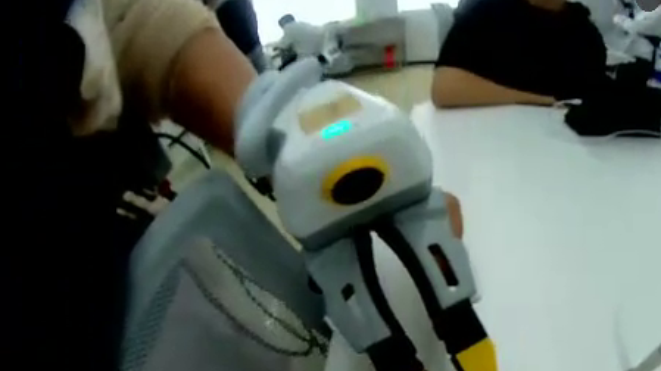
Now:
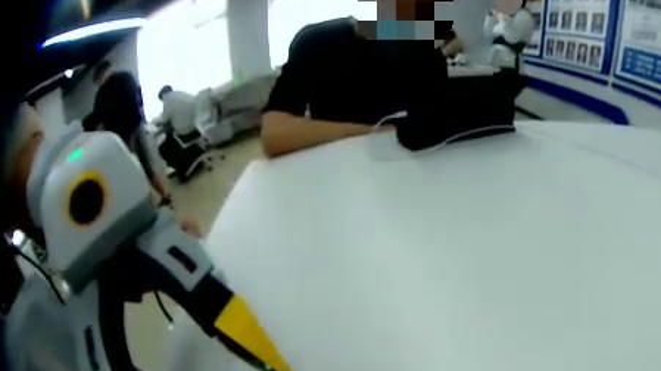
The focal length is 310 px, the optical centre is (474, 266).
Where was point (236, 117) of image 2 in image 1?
[357, 51]
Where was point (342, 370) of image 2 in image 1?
[548, 310]
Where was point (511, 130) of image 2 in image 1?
[659, 137]
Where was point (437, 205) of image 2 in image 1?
[610, 195]
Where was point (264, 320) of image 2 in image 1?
[473, 257]
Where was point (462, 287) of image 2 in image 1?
[633, 269]
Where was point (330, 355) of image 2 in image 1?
[538, 297]
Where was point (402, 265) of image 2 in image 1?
[589, 239]
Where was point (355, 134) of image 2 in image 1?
[522, 104]
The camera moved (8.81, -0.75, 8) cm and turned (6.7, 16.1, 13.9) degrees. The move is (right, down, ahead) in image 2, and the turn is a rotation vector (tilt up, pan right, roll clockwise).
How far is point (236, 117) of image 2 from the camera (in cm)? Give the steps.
Match in image 1: (357, 51)
Lens distortion: too large to triangulate
Estimated depth ≈ 296.7 cm
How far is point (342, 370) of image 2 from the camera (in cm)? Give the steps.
Match in image 1: (548, 310)
Lens distortion: too large to triangulate
Estimated depth ≈ 18.2 cm
